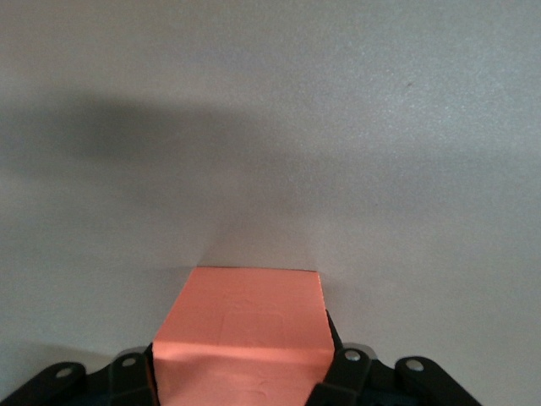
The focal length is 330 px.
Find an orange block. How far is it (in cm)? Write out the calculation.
Pixel: (243, 338)
Opposite edges: (156, 336), (330, 336)
Apparent span = 330 - 156 = 174 px
Real span ≈ 6.5 cm
Distance = focal length × real span / apparent span = 330 × 6.5 / 174 = 12.3 cm
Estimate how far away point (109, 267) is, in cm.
16.5
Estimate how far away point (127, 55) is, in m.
0.139
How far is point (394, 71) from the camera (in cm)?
14.0
